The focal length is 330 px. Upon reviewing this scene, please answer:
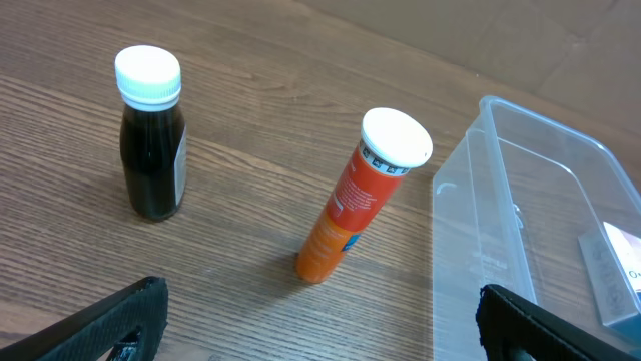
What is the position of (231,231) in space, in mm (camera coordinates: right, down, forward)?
(-66, 36, 240)

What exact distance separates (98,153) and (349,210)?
0.670 feet

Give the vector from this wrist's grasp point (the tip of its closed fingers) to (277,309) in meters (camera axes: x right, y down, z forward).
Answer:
(-0.028, 0.051, 0.119)

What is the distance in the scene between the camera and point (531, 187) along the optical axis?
1.158 feet

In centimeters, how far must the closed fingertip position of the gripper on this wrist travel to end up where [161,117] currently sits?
13.2

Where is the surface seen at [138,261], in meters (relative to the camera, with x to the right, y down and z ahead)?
(-0.117, 0.051, 0.206)

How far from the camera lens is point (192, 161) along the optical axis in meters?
0.267

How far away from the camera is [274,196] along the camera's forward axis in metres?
0.272

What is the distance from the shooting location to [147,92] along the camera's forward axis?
158 mm

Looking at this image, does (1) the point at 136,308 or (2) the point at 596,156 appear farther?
(2) the point at 596,156

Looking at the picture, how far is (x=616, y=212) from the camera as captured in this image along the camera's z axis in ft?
0.878

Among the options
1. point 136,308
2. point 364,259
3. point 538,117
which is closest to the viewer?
point 136,308

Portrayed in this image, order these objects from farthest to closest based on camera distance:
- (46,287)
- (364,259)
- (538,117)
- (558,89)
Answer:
1. (558,89)
2. (538,117)
3. (364,259)
4. (46,287)

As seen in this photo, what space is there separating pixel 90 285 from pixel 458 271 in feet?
0.782

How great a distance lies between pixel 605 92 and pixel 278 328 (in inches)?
27.62

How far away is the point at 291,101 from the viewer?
1.181 feet

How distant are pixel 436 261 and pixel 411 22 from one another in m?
0.426

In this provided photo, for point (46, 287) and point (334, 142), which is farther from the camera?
point (334, 142)

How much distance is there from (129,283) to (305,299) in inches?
4.39

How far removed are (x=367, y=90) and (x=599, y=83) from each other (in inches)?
18.07

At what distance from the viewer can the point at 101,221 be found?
0.215 m

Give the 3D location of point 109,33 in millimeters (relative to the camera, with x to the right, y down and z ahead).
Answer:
(-223, -155, 338)

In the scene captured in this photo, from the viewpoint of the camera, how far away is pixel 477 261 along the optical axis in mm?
214

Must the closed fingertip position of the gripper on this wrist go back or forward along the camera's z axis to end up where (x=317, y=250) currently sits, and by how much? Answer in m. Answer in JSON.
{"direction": "forward", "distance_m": 0.105}

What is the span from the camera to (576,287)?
314 mm

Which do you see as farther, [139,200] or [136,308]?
[139,200]

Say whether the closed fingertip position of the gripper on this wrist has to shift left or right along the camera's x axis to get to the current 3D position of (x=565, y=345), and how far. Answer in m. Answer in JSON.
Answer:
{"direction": "right", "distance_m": 0.048}
